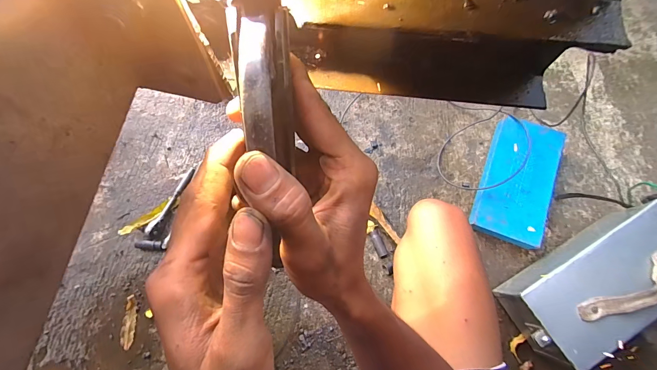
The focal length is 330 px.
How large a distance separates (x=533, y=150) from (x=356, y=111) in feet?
1.455

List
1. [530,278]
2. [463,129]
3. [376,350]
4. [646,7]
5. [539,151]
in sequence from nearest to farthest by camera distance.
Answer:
[376,350] → [530,278] → [539,151] → [463,129] → [646,7]

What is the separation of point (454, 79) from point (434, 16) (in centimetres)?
8.5

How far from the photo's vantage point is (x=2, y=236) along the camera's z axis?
144 millimetres

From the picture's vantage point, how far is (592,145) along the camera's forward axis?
0.869m

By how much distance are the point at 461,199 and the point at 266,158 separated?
78.2 cm

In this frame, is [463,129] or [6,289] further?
[463,129]

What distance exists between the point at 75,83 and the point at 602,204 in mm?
1072

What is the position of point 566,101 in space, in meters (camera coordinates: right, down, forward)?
(0.658, -0.232, 0.911)

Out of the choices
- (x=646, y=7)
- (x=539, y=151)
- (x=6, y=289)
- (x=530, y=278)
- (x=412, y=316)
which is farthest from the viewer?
(x=646, y=7)

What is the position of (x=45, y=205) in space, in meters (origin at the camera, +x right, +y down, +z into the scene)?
(-0.143, 0.010, 0.164)

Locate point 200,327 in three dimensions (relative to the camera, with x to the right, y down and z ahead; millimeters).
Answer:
(-60, 66, 151)

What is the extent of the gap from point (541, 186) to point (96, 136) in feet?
2.875

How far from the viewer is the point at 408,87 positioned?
10.80 inches

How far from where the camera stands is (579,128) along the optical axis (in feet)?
2.913

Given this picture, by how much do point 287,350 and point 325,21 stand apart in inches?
28.11

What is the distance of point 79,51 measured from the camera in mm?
164

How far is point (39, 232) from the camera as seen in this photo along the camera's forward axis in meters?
0.164

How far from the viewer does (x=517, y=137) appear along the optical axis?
2.614 feet

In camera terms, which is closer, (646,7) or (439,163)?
(439,163)

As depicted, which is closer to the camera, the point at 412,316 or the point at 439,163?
the point at 412,316

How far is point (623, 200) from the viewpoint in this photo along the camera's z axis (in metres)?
0.806

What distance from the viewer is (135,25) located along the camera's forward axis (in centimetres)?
18.7
